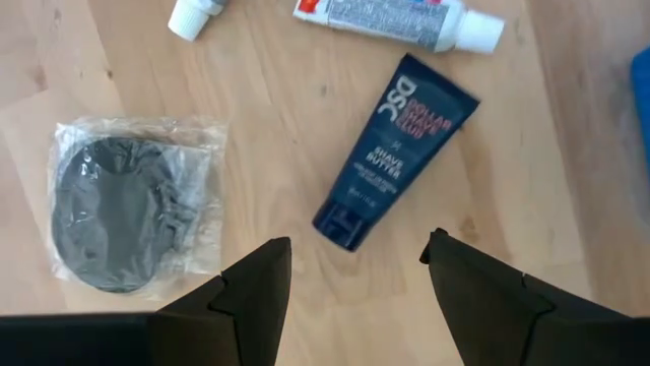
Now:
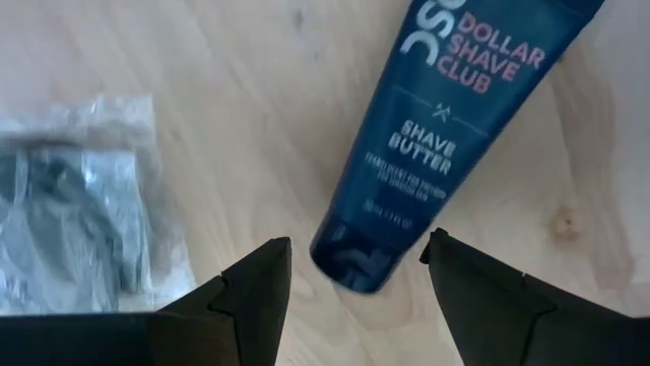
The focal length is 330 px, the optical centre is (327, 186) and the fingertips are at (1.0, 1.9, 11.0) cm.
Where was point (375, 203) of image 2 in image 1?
[355, 189]
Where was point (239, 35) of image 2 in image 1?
[288, 94]
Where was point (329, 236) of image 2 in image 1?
[326, 210]
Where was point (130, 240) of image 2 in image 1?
[188, 210]
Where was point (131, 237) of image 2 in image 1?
[190, 208]
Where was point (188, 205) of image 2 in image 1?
[230, 193]
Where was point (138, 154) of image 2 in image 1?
[210, 154]
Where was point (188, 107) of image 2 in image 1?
[249, 129]
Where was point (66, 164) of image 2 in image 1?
[162, 154]
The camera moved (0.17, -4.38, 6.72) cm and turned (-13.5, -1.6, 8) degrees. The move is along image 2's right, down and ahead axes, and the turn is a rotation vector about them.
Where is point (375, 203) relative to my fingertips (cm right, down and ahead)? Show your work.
Match in image 1: (355, 189)
Lens distortion: small
Without the rotation = (355, 189) rotated by (13.5, 1.6, -8) degrees = (360, 105)
Disparity in y = 105 - 203 = -98 px
Pixels from centre = 105 - 186 = -81 px
Depth = (focal length × move down - pixels from centre × move ahead) / disparity = (330 × (-4.38) - (-81) × 6.72) / (-98) = (-1445.4 - (-544.32)) / (-98) = -901.08 / (-98) = 9.2 cm
Right of the camera = (x - centre x) × depth / focal length = (375 - 327) × 9.2 / 330 = 1.3 cm
Down from the camera = (y - centre y) × depth / focal length = (203 - 186) × 9.2 / 330 = 0.5 cm
Offset = (right, down, depth) - fingertips = (1.3, 0.5, 9.2) - (1.0, 1.9, 11.0) = (0.3, -1.4, -1.8) cm
Between the fingers? no
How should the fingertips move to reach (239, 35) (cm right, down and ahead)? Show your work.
Match in image 1: (288, 94)
Lens distortion: small
Without the rotation = (288, 94) rotated by (13.5, 1.6, -8) degrees = (275, 10)
Disparity in x = 275 - 239 = 36 px
Pixels from centre = 275 - 327 = -52 px
Depth = (focal length × move right - pixels from centre × move ahead) / disparity = (330 × 0.17 - (-52) × 6.72) / 36 = (56.1 - (-349.44)) / 36 = 405.54 / 36 = 11.3 cm
Right of the camera = (x - centre x) × depth / focal length = (239 - 327) × 11.3 / 330 = -3.0 cm
Down from the camera = (y - centre y) × depth / focal length = (35 - 186) × 11.3 / 330 = -5.2 cm
Offset = (right, down, depth) - fingertips = (-3.0, -5.2, 11.3) - (1.0, 1.9, 11.0) = (-4.0, -7.1, 0.3) cm
Between the fingers? no
